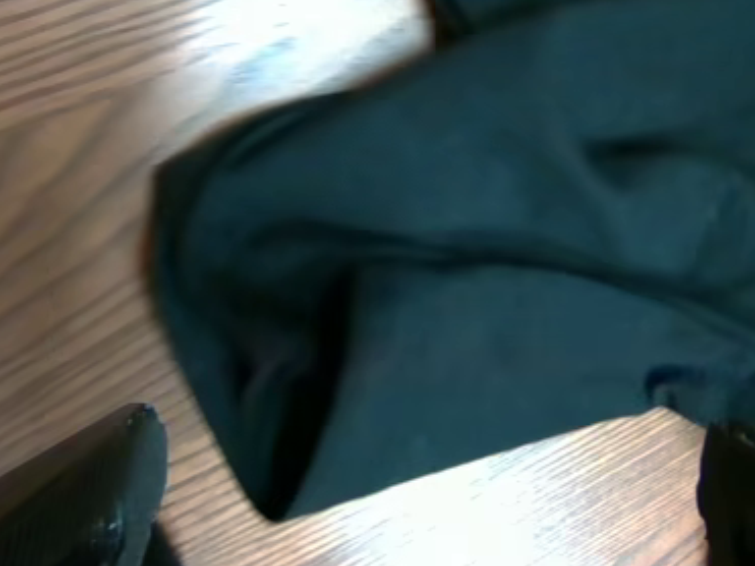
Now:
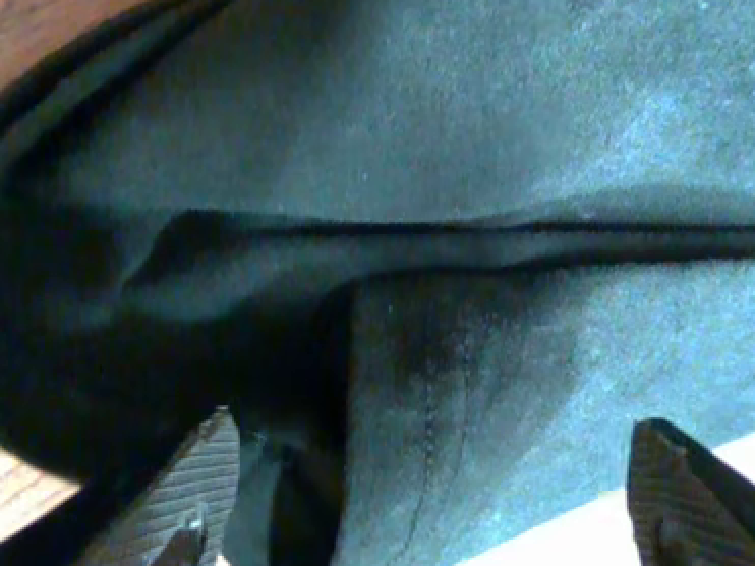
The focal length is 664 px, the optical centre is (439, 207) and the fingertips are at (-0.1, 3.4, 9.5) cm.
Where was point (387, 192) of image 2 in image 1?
[370, 214]
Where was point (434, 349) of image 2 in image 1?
[391, 305]
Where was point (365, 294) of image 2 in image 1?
[359, 270]
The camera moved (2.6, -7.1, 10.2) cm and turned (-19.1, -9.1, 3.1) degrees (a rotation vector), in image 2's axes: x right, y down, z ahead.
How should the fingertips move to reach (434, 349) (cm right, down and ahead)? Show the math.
In image 1: (391, 305)
Lens distortion: small
Without the rotation = (391, 305) rotated by (19.1, 9.1, -3.1) degrees = (497, 81)
Shift in y = 81 - 349 = -268 px
Pixels from centre = 81 - 207 = -126 px
Depth = (focal length × move down - pixels from centre × move ahead) / shift = (664 × (-7.1) - (-126) × 10.2) / (-268) = (-4714.4 - (-1285.2)) / (-268) = -3429.2 / (-268) = 12.8 cm
Right of the camera = (x - centre x) × depth / focal length = (434 - 439) × 12.8 / 664 = -0.1 cm
Down from the camera = (y - centre y) × depth / focal length = (349 - 207) × 12.8 / 664 = 2.7 cm
From the fingertips = (right, down, depth) - fingertips = (-0.1, 2.7, 12.8) - (-0.1, 3.4, 9.5) = (0.0, -0.7, 3.3) cm
Would closing now pinch that exact spot? no
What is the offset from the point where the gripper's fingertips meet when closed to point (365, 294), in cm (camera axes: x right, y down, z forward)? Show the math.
In image 1: (359, 270)
Lens distortion: small
Without the rotation = (359, 270) rotated by (19.1, 9.1, -3.1) degrees = (463, 47)
Shift in y = 47 - 294 = -247 px
Pixels from centre = 47 - 207 = -160 px
Depth = (focal length × move down - pixels from centre × move ahead) / shift = (664 × (-7.1) - (-160) × 10.2) / (-247) = (-4714.4 - (-1632)) / (-247) = -3082.4 / (-247) = 12.5 cm
Right of the camera = (x - centre x) × depth / focal length = (365 - 439) × 12.5 / 664 = -1.4 cm
Down from the camera = (y - centre y) × depth / focal length = (294 - 207) × 12.5 / 664 = 1.6 cm
From the fingertips = (right, down, depth) - fingertips = (-1.4, 1.6, 12.5) - (-0.1, 3.4, 9.5) = (-1.3, -1.8, 3.0) cm
Would closing now pinch that exact spot? no
